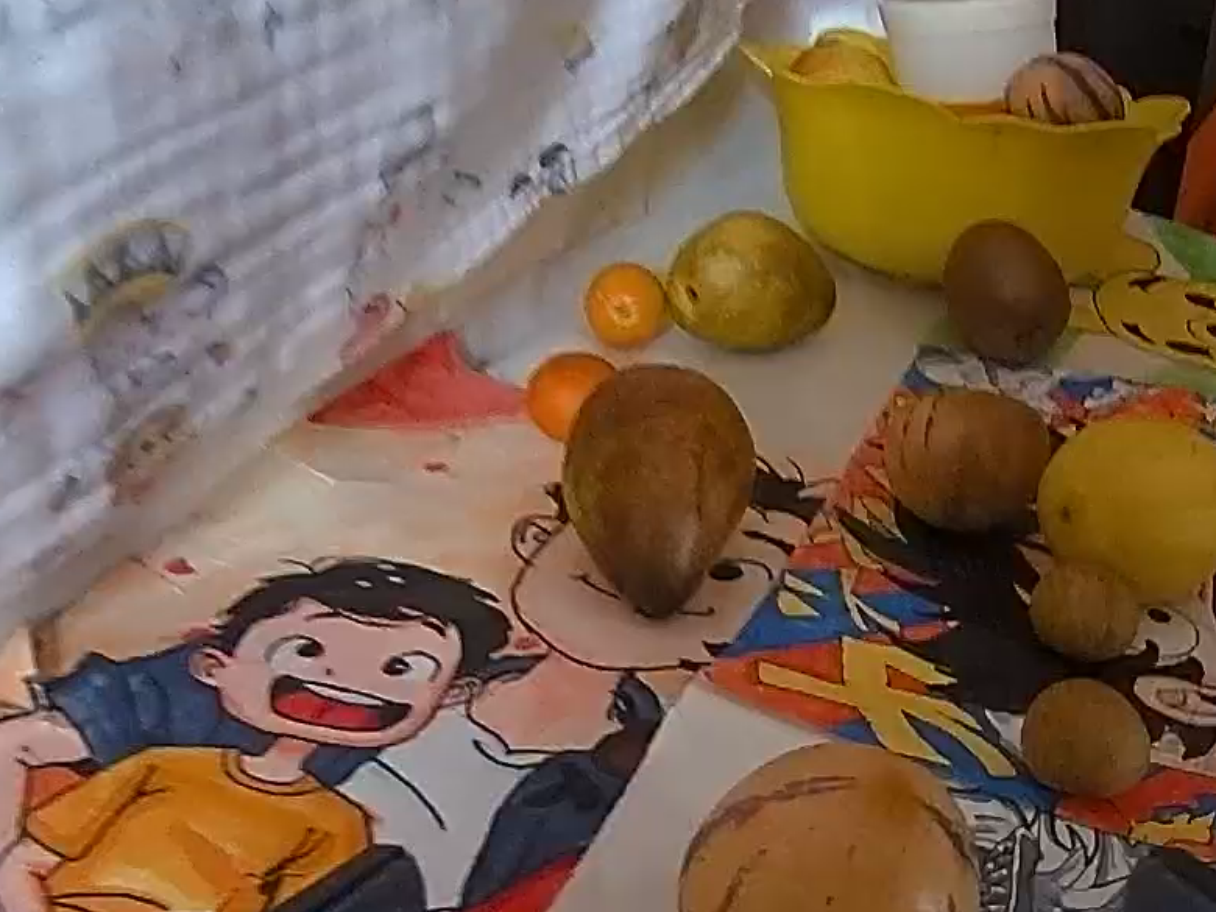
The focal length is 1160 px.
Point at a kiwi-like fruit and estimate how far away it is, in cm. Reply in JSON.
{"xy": [1004, 287], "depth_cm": 44.0}
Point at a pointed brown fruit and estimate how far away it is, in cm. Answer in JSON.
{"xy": [658, 487], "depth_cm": 28.7}
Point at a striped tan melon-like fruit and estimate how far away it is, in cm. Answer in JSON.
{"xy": [831, 883], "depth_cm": 17.5}
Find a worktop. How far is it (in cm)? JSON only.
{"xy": [873, 334], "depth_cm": 47.8}
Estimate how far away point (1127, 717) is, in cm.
25.0
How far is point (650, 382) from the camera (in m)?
0.304
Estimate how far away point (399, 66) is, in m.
0.260
